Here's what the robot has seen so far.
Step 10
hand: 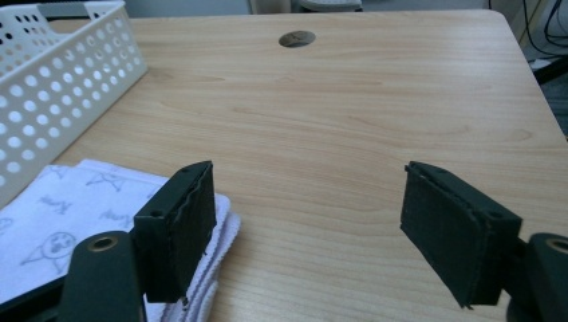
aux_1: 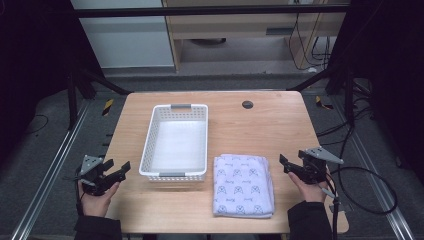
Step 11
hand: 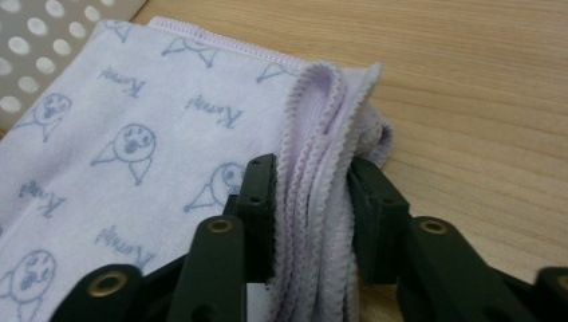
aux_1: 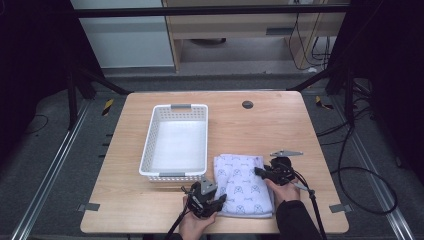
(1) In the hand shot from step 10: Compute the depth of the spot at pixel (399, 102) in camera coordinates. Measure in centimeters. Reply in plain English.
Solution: The depth at the spot at pixel (399, 102) is 26.7 centimeters.
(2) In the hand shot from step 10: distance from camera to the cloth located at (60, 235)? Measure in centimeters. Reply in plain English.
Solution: The depth of the cloth located at (60, 235) is 18.4 centimeters.
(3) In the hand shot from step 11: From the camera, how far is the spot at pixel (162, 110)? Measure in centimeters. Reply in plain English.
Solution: The camera is separated from the spot at pixel (162, 110) by 12.4 centimeters.
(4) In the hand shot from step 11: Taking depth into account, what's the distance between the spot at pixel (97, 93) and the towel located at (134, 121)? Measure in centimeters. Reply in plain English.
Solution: Measured in 3D, the distance from the spot at pixel (97, 93) to the towel located at (134, 121) is 3.0 centimeters.
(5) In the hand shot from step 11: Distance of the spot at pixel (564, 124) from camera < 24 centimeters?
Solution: yes
